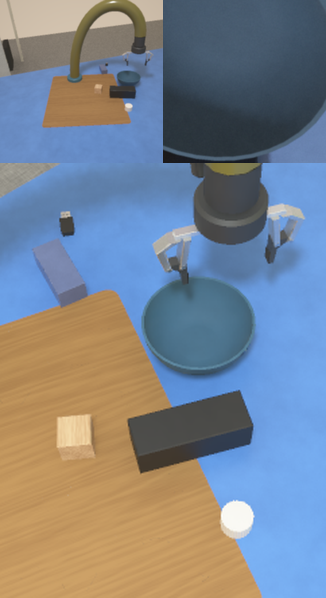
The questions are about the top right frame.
Report the depth value at point column 252, row 149.
Options: 12.9 cm | 6.0 cm | 8.8 cm | 19.0 cm
19.0 cm
Taking depth into account, what's the distance between the bowl at column 215, row 59 and point column 307, row 73?
Options: 3.8 cm | 5.9 cm
5.9 cm
From the camera, how far is the bowl at column 215, row 59?
Options: 138.9 cm | 39.0 cm | 20.6 cm | 73.6 cm
20.6 cm
What's the distance to point column 238, row 54 from the camera position?
Options: 8.0 cm | 5.0 cm | 12.7 cm | 20.3 cm
20.3 cm
How far is point column 223, row 94 away from point column 252, row 149?
Options: 1.3 cm | 0.7 cm | 2.3 cm | 4.2 cm
4.2 cm
Does the camera see point column 316, row 1 at a greater distance than point column 281, row 52?
Options: No | Yes
No
